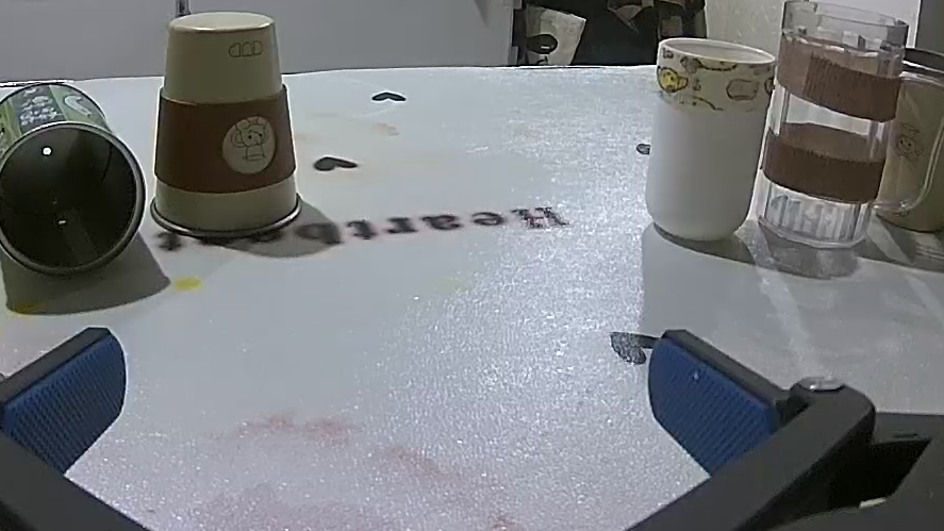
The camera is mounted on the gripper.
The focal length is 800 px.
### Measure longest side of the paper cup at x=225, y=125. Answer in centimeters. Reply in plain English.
End to end, the paper cup at x=225, y=125 spans about 11.3 centimeters.

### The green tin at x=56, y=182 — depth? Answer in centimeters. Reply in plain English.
The green tin at x=56, y=182 sits 33.4 centimeters from the camera.

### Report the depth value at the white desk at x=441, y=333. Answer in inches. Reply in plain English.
The depth of the white desk at x=441, y=333 is 12.4 inches.

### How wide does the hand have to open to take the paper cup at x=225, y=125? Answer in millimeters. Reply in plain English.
Side to side, the width of the paper cup at x=225, y=125 is about 68 millimeters.

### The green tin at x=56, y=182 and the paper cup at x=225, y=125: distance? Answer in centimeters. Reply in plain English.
Measured in 3D, the distance from the green tin at x=56, y=182 to the paper cup at x=225, y=125 is 8.8 centimeters.

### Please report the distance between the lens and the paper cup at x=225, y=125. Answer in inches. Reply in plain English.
The z-distance from the camera to the paper cup at x=225, y=125 is 15.1 inches.

